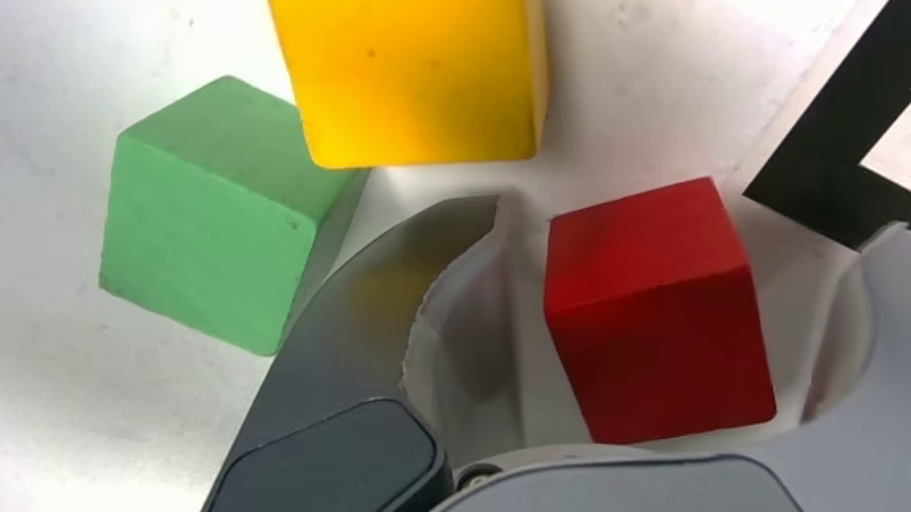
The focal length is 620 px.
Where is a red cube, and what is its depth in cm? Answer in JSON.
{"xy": [658, 311], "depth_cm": 11.7}
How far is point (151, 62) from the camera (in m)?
0.144
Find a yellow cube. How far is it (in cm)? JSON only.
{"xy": [403, 29], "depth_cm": 9.5}
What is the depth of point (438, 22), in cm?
9.4
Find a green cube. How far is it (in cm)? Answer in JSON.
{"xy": [206, 216], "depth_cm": 11.8}
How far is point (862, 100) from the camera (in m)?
0.130
